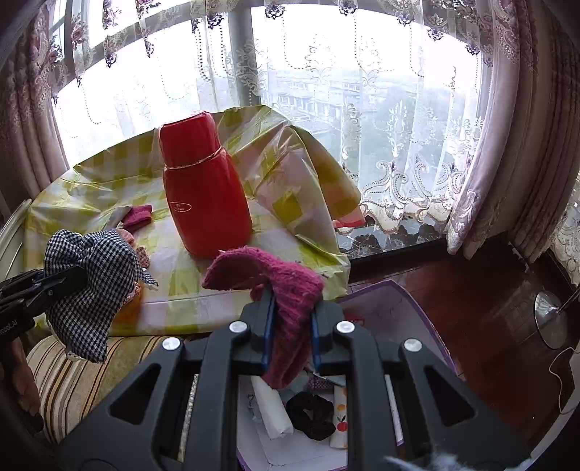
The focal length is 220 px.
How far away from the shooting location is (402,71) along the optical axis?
0.582 meters

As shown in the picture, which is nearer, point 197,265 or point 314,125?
point 197,265

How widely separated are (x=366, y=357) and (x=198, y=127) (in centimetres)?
30.4

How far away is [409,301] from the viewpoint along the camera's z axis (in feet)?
1.024

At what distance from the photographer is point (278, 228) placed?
1.358 feet

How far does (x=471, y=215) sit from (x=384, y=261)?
53.9 centimetres

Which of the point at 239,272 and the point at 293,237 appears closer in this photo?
the point at 239,272

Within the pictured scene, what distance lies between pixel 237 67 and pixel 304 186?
54.1cm

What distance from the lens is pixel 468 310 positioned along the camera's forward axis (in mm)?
834

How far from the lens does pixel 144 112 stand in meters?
0.601

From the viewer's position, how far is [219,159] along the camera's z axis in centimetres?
30.0

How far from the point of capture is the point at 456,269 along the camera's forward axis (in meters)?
1.022

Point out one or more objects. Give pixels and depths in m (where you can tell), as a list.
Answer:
- purple-rimmed box (388,308): 0.369 m
- magenta knit (290,289): 0.099 m
- houndstooth cloth (95,279)
- black scrunchie (311,412): 0.258 m

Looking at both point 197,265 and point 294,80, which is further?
point 294,80

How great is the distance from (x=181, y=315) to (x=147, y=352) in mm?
82

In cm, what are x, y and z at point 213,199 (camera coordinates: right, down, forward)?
(-11.4, -3.8, 30.6)

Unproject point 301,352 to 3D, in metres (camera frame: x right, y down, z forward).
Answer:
(0.004, 0.062, 0.096)

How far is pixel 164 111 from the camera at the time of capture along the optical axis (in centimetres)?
61.8
